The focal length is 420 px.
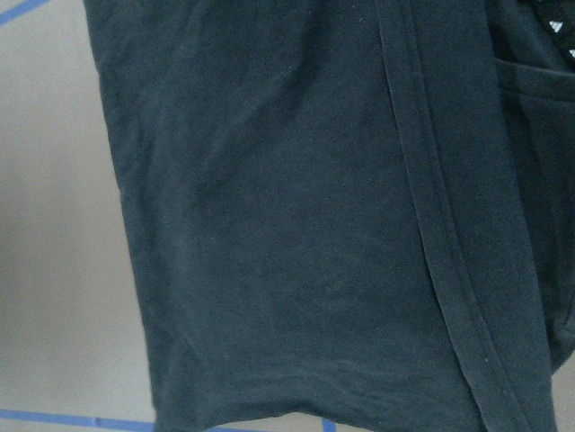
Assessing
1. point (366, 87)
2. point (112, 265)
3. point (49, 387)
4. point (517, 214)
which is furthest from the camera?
point (49, 387)

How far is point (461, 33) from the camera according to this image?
0.763 ft

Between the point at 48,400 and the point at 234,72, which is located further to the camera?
the point at 48,400

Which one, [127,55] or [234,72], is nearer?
[234,72]

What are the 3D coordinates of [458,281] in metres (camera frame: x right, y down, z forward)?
(0.095, 0.037, 0.232)

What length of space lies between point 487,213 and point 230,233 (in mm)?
159

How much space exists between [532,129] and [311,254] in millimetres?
143

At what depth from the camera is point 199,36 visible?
284 millimetres

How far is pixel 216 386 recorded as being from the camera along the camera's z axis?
0.283 meters

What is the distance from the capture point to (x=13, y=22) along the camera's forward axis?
0.343 m

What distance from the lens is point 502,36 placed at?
228 millimetres

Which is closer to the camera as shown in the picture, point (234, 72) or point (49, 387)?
point (234, 72)

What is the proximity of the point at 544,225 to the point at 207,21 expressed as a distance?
0.798 feet

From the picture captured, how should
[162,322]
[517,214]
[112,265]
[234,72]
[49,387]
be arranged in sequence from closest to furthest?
[517,214]
[234,72]
[162,322]
[112,265]
[49,387]

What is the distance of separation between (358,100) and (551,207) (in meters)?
0.123

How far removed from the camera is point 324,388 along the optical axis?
259 millimetres

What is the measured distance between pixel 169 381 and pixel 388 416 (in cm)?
15.1

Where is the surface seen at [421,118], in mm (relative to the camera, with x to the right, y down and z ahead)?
(76, -55, 238)

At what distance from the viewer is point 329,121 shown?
260 mm

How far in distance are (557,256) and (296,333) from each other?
154 mm

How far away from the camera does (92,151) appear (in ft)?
1.067

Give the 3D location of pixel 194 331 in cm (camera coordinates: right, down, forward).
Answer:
(-6.5, 8.1, 28.7)

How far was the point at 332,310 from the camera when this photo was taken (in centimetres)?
25.4
